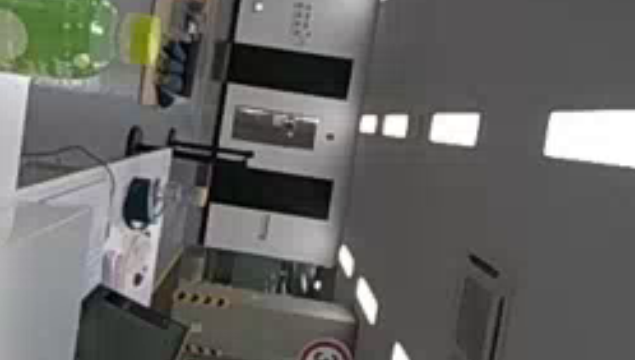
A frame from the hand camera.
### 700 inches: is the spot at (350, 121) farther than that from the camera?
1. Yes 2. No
2

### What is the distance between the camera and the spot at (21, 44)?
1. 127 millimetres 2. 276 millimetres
2

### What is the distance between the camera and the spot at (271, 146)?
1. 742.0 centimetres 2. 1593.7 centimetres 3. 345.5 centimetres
1

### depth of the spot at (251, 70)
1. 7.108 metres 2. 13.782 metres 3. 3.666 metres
1

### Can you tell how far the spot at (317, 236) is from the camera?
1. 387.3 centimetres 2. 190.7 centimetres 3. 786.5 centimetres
3

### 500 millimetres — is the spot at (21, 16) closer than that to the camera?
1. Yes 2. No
1

